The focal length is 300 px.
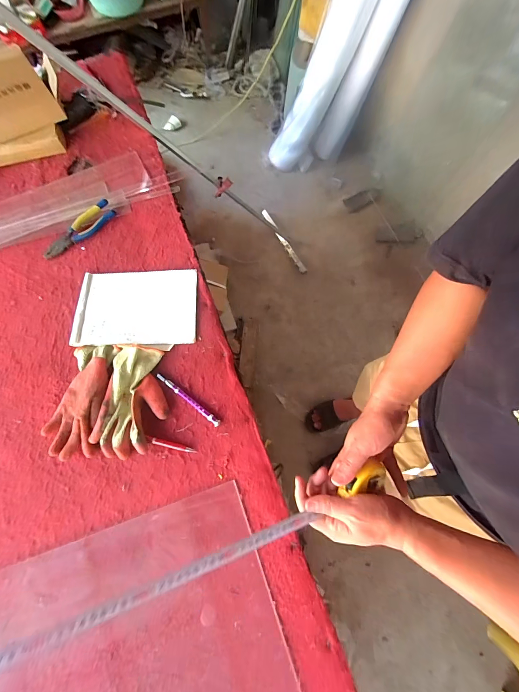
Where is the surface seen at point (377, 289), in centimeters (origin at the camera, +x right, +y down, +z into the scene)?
(64.6, -31.2, 161.7)

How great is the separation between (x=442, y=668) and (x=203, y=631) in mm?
1295

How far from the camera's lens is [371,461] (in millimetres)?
423

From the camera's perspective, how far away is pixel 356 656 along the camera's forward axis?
3.913ft

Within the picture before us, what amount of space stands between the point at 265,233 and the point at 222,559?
173.8cm

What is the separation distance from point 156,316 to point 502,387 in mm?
609

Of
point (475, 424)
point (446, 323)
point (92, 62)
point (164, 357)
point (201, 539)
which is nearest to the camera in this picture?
point (475, 424)

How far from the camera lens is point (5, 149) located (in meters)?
0.772

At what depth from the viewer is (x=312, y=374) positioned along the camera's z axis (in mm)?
1493

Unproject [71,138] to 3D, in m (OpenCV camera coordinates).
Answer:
(-0.520, -0.574, 0.816)

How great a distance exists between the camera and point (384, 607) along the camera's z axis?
1.247m

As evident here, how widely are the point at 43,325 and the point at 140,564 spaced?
0.535 metres

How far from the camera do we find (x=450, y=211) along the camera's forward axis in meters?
1.765

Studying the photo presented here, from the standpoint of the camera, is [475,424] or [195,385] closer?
[475,424]

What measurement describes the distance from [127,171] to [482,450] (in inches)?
37.14

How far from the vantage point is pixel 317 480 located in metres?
0.440

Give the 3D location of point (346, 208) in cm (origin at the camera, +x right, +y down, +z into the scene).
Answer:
(51.9, -82.2, 176.5)

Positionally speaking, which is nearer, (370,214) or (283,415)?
(283,415)

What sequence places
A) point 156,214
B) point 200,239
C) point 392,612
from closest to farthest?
1. point 156,214
2. point 392,612
3. point 200,239

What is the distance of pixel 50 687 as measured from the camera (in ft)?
1.588

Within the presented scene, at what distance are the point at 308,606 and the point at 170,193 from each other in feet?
3.072

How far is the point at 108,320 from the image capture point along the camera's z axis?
0.652 metres

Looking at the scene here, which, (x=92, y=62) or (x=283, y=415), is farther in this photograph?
(x=283, y=415)
